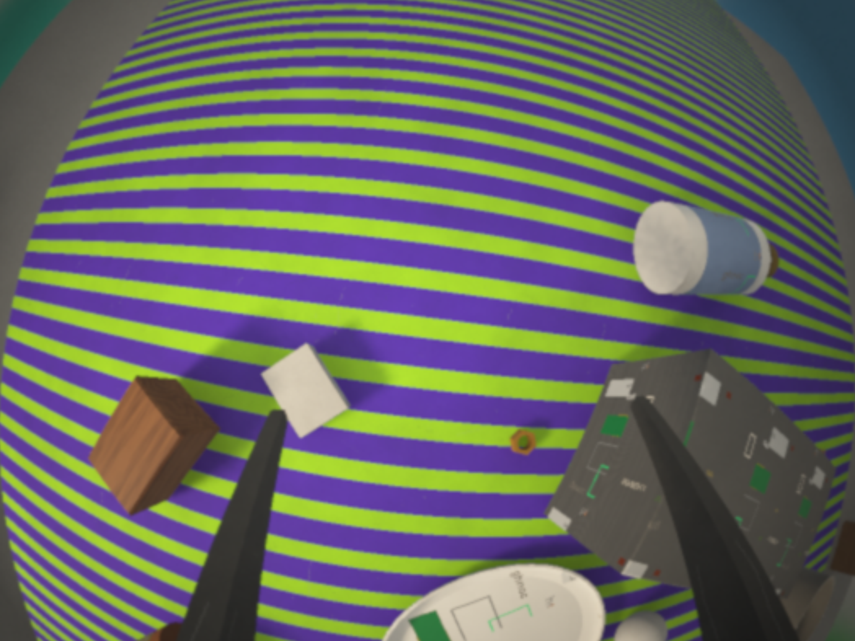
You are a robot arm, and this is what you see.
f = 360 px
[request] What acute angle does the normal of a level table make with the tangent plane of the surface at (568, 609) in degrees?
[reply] 90 deg
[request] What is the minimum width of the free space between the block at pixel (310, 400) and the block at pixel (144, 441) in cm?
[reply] 4 centimetres
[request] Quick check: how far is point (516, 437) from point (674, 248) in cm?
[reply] 15 centimetres
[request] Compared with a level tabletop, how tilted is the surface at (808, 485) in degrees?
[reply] 0 deg
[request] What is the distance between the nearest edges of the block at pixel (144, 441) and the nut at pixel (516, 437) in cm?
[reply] 17 centimetres
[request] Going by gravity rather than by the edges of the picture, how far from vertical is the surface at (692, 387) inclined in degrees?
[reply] 1 deg
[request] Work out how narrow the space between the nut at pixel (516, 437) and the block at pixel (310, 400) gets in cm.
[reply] 9 centimetres
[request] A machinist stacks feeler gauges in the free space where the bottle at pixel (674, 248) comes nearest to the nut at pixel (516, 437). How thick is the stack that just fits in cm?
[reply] 12 centimetres
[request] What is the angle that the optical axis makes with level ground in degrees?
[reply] 78 deg
